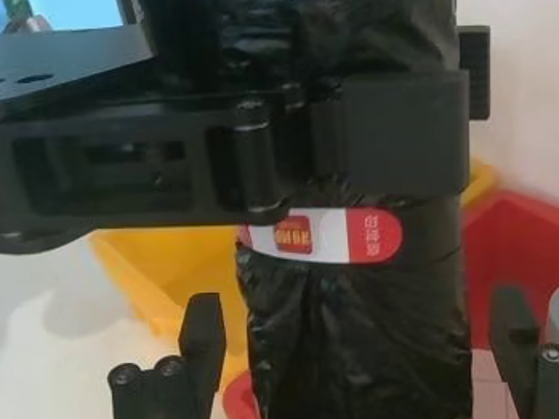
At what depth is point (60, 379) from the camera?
1.462 feet

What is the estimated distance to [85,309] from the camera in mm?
496

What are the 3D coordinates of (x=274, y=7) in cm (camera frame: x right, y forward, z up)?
(-0.1, 10.7, 3.5)

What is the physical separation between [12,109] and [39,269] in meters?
0.466

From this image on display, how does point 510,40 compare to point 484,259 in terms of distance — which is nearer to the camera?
point 510,40

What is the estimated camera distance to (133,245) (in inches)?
18.46

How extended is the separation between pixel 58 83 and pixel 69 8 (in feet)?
4.450

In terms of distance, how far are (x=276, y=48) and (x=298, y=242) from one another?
0.125 ft

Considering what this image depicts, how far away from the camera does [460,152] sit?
110 millimetres

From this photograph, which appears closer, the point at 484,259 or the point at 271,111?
the point at 271,111

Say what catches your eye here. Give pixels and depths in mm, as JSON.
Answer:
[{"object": "garbage bag", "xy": [345, 336], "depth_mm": 132}]

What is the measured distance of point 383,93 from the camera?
10.6cm

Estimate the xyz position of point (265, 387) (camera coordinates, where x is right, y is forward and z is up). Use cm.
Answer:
(-0.3, 14.6, -4.1)

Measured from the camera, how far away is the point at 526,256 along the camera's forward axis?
0.423 m

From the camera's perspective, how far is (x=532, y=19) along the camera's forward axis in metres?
0.379

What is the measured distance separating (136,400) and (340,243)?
5.1 cm

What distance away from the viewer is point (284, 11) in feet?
0.350

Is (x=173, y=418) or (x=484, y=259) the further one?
(x=484, y=259)
